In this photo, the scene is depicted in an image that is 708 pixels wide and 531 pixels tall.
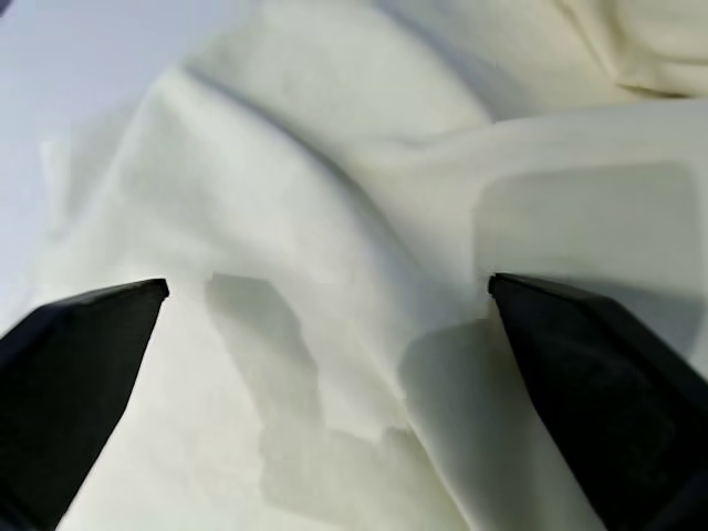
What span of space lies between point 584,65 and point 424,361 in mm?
107

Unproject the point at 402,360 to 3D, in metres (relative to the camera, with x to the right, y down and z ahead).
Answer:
(0.013, 0.021, 0.087)

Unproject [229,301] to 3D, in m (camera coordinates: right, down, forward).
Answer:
(-0.039, 0.007, 0.105)

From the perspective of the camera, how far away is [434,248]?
9.4cm

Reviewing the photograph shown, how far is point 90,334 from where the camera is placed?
68 millimetres

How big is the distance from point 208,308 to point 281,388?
35 millimetres

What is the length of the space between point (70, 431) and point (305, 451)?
2.40 inches

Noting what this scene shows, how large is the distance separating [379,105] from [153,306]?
9.5cm

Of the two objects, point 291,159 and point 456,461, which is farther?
point 291,159

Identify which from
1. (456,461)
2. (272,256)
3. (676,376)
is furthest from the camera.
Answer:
(272,256)

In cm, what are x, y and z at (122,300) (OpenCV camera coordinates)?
(-5.5, 0.5, 8.0)

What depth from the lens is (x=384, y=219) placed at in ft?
0.326

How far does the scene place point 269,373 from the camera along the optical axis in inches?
4.14

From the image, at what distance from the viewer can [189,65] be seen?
137 millimetres

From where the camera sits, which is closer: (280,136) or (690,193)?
(690,193)

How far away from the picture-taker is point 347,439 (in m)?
0.099

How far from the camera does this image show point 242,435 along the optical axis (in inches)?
4.22

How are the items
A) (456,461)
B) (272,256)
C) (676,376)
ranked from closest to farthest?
(676,376) → (456,461) → (272,256)

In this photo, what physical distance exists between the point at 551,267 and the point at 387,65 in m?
0.090

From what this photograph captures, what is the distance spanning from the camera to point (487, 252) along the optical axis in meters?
0.091

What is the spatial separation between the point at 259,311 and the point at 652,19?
14.7 cm

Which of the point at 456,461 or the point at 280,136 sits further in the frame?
the point at 280,136

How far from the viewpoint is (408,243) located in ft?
0.314
